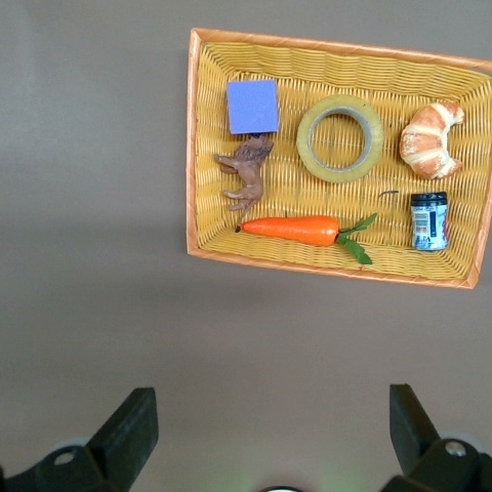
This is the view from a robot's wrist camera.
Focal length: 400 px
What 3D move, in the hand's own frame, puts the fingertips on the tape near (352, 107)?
Right 79mm / up 197mm / forward 361mm
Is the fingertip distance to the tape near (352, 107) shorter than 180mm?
No
